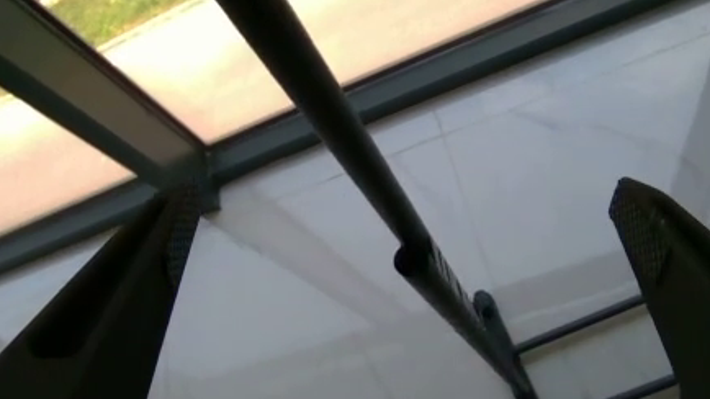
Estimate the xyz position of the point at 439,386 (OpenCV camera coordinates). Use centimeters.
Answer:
(12.8, 28.6, 80.6)

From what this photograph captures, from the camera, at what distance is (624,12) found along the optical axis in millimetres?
850

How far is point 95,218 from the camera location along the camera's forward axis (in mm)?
1015

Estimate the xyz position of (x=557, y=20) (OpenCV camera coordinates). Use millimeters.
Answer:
(320, -284, 846)

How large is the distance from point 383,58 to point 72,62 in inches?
18.16

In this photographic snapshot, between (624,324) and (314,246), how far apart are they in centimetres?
49.1

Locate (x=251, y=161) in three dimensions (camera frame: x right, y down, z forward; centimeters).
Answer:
(-18.4, -6.8, 94.6)

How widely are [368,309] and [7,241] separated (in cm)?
75.5

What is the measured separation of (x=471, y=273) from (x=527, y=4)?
17.40 inches

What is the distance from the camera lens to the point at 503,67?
88.3 cm

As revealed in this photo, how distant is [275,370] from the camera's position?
87.5cm

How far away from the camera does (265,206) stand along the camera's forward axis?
0.942m

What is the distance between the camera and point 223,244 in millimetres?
949

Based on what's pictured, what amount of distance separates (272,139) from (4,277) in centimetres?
63.5

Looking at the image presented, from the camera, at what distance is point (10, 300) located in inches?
41.27

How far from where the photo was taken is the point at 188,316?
93.9 centimetres

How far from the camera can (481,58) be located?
86.1 centimetres

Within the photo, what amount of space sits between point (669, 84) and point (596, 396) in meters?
0.487
